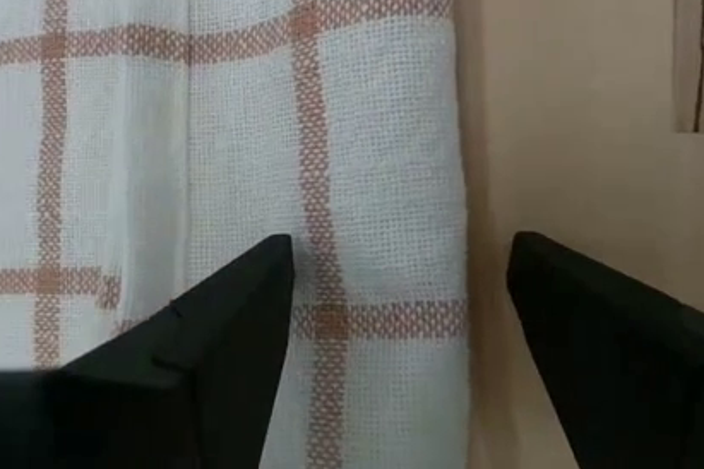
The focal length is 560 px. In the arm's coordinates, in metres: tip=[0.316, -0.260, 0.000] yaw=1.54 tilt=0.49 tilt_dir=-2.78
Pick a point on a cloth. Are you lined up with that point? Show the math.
Cloth: at (132, 36)
Going straight down, the gripper lands at: (410, 265)
Gap right in the image ≈ -0.059 m
Gap up in the image ≈ 0.048 m
Image right, in the arm's axes = (cos(yaw), sin(yaw)) = (cos(1.54), sin(1.54)) = (0.031, 1.000)
Image up, in the arm's axes = (-sin(yaw), cos(yaw)) = (-1.000, 0.031)
Move = gap right · image right + gap up · image up = -0.059 · (0.031, 1.000) + 0.048 · (-1.000, 0.031) = (-0.050, -0.058) m
New position = tip + move = (0.316, -0.260) + (-0.050, -0.058) = (0.266, -0.318) m
Distance to move = √((-0.050)² + (-0.058)²) = 0.077 m
Lined up (within 0.02 m)? 0.077 ≥ 0.02, so no
